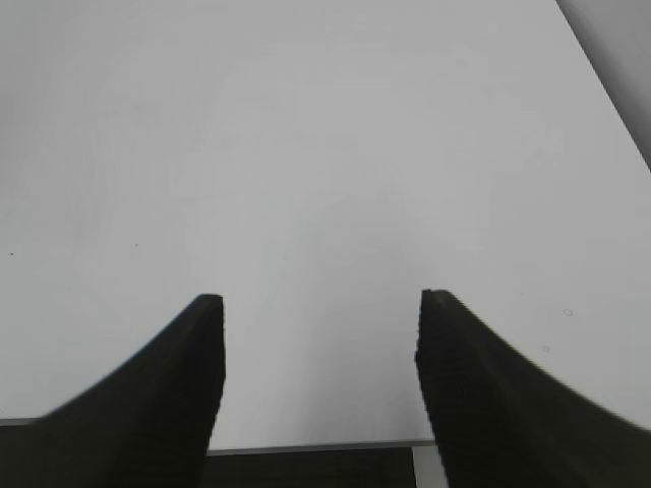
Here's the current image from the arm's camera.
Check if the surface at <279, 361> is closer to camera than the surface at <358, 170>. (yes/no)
yes
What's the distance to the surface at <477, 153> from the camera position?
0.477 m
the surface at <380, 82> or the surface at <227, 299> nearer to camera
the surface at <227, 299>
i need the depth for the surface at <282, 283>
0.395 m
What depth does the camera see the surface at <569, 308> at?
0.382 m
